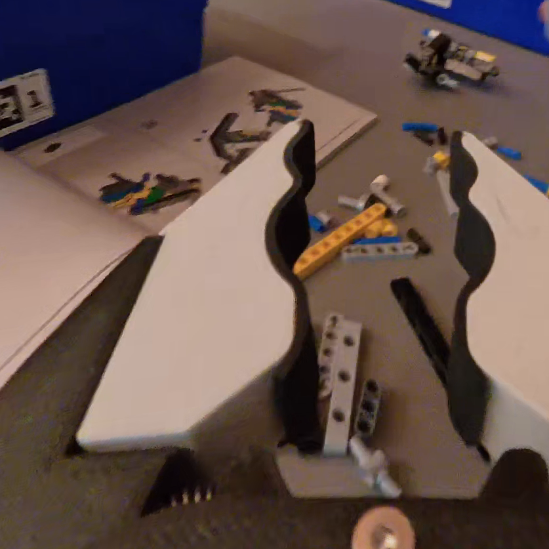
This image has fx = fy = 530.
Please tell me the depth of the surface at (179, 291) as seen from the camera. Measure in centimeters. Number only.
8.9
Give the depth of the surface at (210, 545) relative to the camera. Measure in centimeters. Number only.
5.8
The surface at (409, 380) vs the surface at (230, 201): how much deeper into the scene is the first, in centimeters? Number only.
11.4
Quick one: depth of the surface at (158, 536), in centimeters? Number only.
5.9
